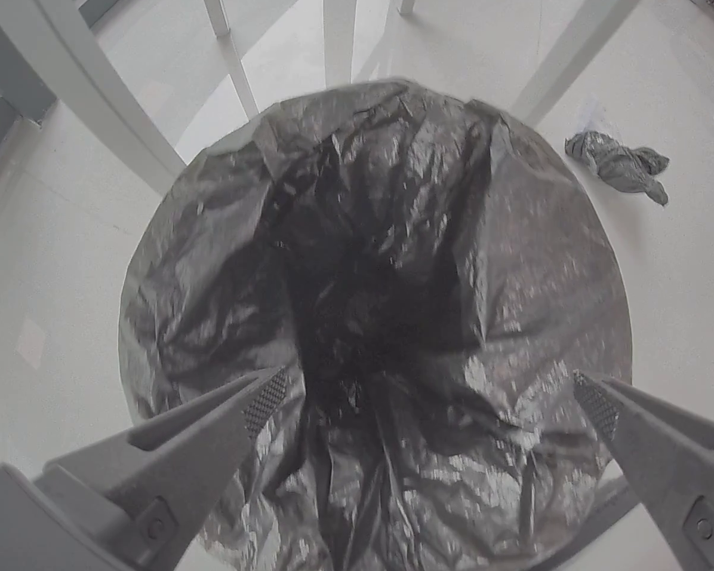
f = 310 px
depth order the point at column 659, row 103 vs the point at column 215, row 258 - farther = point at column 659, row 103
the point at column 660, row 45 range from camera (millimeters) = 469
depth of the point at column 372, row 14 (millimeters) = 426
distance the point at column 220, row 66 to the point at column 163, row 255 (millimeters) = 458
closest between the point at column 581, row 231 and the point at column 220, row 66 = point at column 581, row 231
